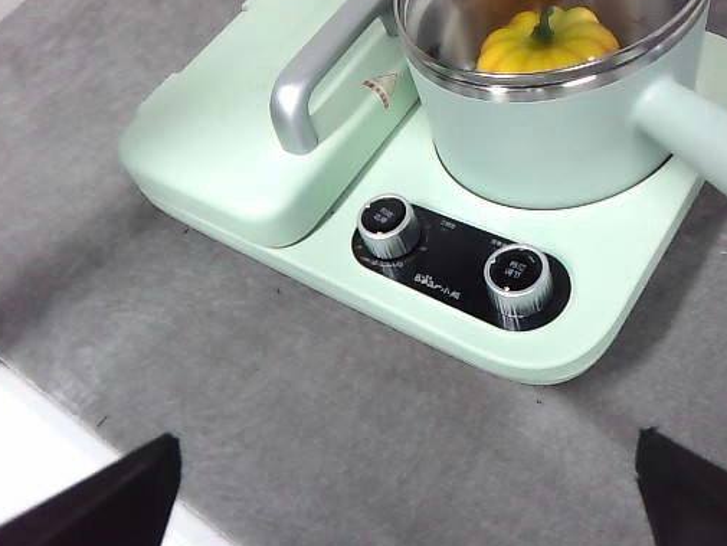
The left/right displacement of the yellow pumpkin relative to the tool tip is 8.2 cm right.
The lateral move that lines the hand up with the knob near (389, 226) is 1.0 cm left.
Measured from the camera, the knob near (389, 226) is 36.2 cm away.
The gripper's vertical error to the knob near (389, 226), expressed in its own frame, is 2.2 cm down.
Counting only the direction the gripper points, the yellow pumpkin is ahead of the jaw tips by 28.1 cm.
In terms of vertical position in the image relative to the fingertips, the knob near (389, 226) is further up.
